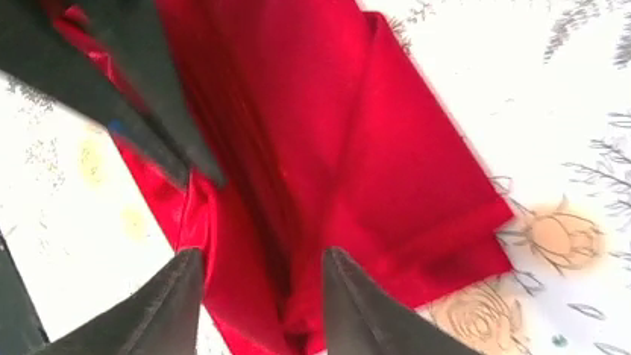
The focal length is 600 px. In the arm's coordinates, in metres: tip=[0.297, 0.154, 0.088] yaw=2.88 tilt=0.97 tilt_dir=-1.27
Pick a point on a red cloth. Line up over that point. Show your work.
Red cloth: at (331, 137)
Where the gripper would land: (378, 228)
Gap right in the image ≈ -0.024 m
Gap up in the image ≈ 0.030 m
Image right, in the arm's axes = (cos(yaw), sin(yaw)) = (cos(2.88), sin(2.88)) = (-0.966, 0.259)
Image up, in the arm's axes = (-sin(yaw), cos(yaw)) = (-0.259, -0.966)
Move = gap right · image right + gap up · image up = -0.024 · (-0.966, 0.259) + 0.030 · (-0.259, -0.966) = (0.015, -0.035) m
New position = tip + move = (0.297, 0.154) + (0.015, -0.035) = (0.312, 0.119) m
Distance to move = √(0.015² + (-0.035)²) = 0.038 m
Lined up already (within 0.02 m)? 0.038 ≥ 0.02, so no
